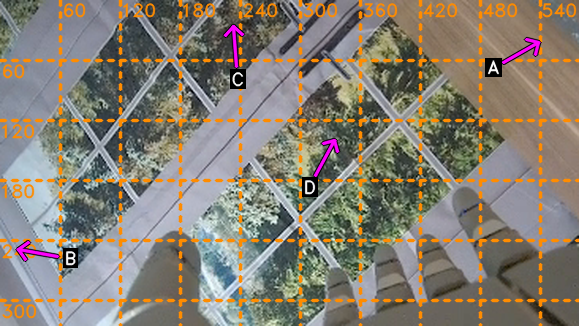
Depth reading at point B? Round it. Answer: 70 centimeters
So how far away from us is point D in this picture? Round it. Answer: 52 centimeters
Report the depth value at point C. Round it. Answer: 60 centimeters
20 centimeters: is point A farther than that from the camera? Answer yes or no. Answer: yes
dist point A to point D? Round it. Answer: 30 centimeters
